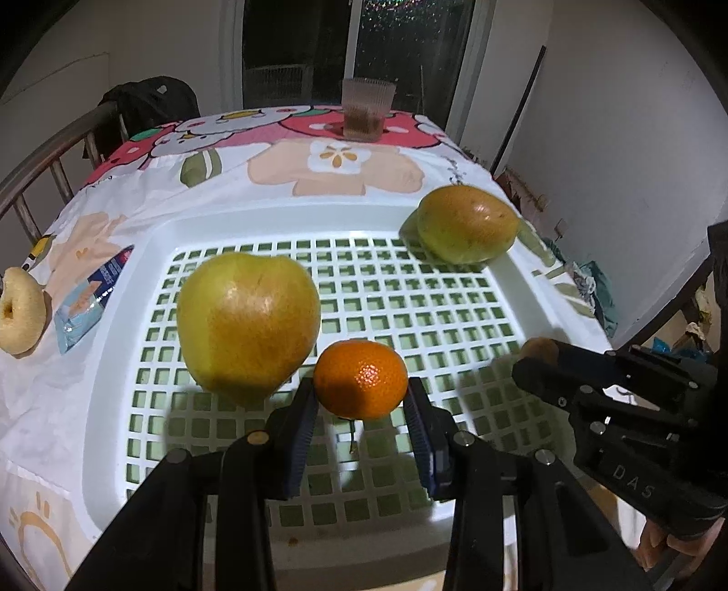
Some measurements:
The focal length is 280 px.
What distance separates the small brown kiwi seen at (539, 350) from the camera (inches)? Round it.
5 inches
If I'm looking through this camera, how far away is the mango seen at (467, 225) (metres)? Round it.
0.18 metres
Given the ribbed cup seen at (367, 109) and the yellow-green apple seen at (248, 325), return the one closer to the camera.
the yellow-green apple
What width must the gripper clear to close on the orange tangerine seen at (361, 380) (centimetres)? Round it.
4 centimetres
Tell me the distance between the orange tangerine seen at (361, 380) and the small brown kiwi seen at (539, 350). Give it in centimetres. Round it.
11 centimetres
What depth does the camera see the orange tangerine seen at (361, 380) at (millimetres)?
98 millimetres
